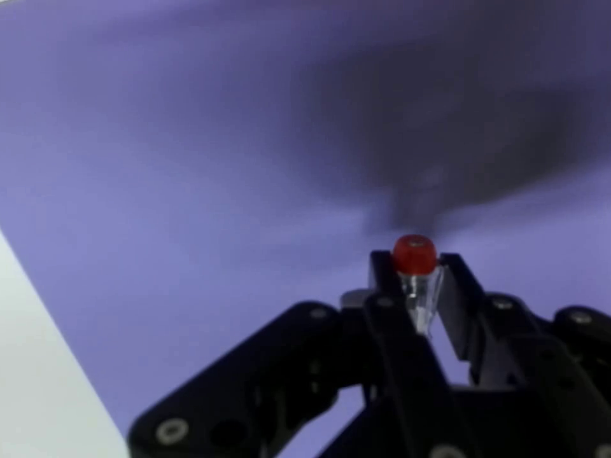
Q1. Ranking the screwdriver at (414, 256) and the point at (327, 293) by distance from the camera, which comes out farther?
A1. point at (327, 293)

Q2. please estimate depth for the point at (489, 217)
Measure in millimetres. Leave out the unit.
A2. 199

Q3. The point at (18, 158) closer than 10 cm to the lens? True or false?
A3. false

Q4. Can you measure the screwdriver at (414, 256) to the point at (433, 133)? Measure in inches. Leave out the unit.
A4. 2.2

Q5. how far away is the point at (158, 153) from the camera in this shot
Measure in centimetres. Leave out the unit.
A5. 19.0

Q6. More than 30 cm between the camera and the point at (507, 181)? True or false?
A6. false

